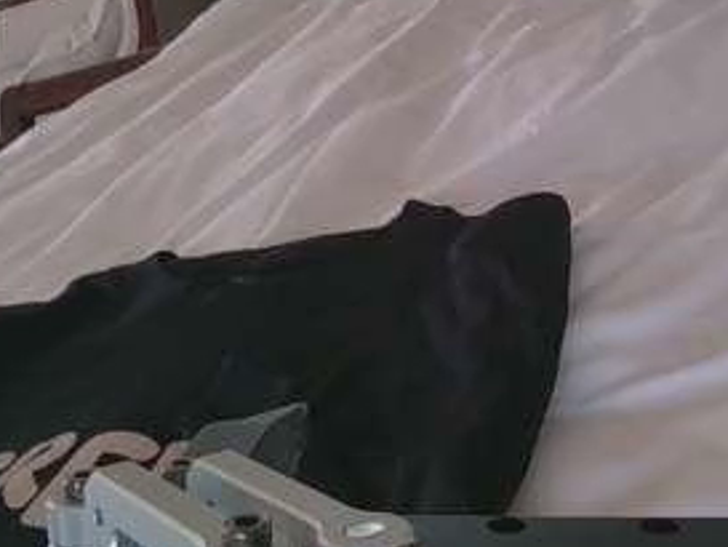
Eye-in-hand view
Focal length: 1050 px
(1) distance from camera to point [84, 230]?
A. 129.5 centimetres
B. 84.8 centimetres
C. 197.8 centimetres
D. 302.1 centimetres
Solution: B. 84.8 centimetres
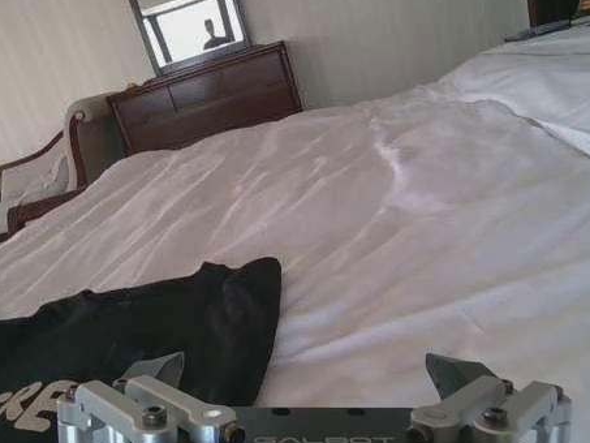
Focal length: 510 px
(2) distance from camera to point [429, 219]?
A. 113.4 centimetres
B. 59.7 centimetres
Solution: B. 59.7 centimetres
